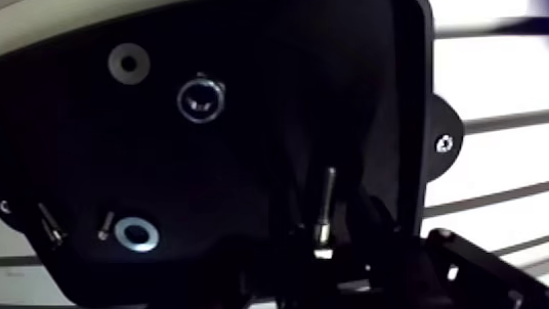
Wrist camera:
Q: Jaw opening for the silver washer at pixel (130, 221), in centimetres?
A: Close to 2.4 centimetres.
Q: In this picture, how far from the camera is the silver washer at pixel (130, 221), in centimetres?
A: It's roughly 18.7 centimetres from the lens.
